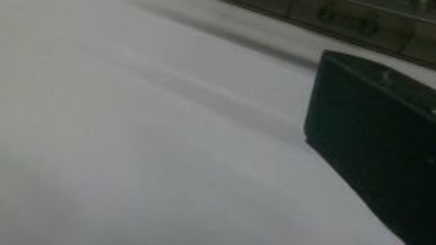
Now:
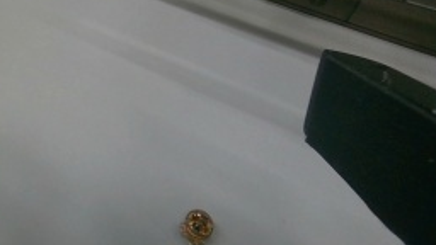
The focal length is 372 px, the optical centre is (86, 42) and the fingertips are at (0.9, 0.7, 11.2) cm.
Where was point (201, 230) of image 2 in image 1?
out of view
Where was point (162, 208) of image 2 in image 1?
out of view
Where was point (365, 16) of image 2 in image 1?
[420, 47]
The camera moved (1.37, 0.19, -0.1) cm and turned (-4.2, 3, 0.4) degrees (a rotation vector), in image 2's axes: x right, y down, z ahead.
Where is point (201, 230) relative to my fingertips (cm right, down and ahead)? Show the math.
Same point in image 1: out of view, so can't triangulate
Depth by eye ≈ 15.4 cm
Right of the camera = (x − centre x) × depth ÷ focal length = (201 − 86) × 15.4 ÷ 372 = 4.8 cm
Down from the camera = (y − centre y) × depth ÷ focal length = (230 − 42) × 15.4 ÷ 372 = 7.8 cm
Offset = (right, down, depth) − fingertips = (4.8, 7.8, 15.4) − (0.9, 0.7, 11.2) = (3.9, 7.1, 4.2) cm
Between the fingers? no
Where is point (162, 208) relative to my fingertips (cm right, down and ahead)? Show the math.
Same point in image 1: out of view, so can't triangulate
Depth by eye ≈ 16.8 cm
Right of the camera = (x − centre x) × depth ÷ focal length = (162 − 86) × 16.8 ÷ 372 = 3.4 cm
Down from the camera = (y − centre y) × depth ÷ focal length = (208 − 42) × 16.8 ÷ 372 = 7.5 cm
Offset = (right, down, depth) − fingertips = (3.4, 7.5, 16.8) − (0.9, 0.7, 11.2) = (2.5, 6.8, 5.6) cm
Between the fingers? no
